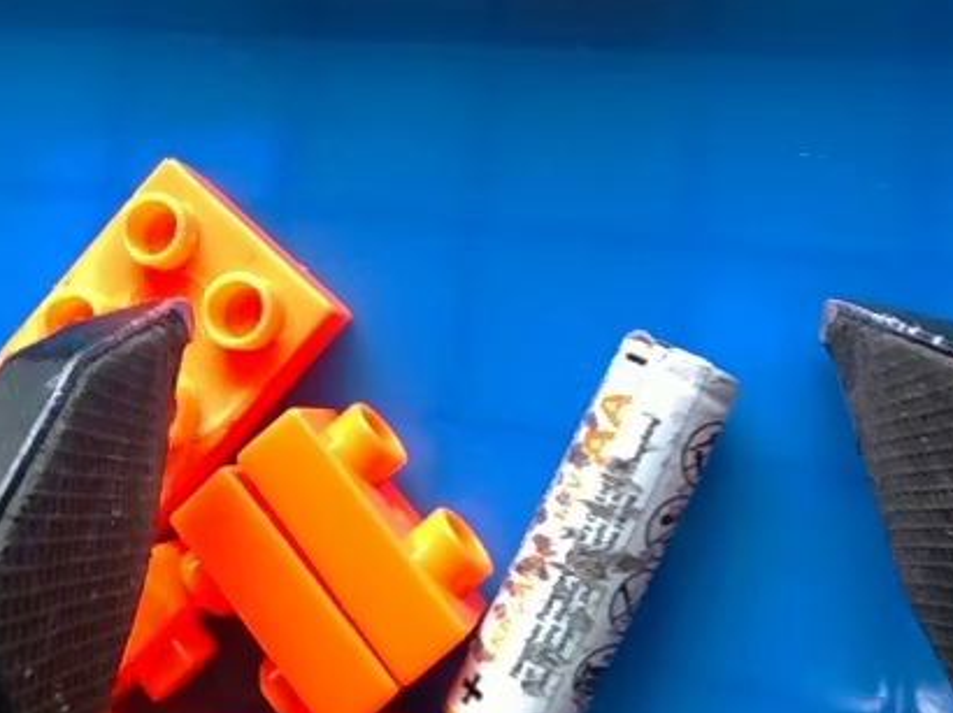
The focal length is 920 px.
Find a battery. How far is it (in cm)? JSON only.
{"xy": [617, 500], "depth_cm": 9.7}
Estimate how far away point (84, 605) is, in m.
0.07
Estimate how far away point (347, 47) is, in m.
0.13
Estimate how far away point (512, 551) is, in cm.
11.1
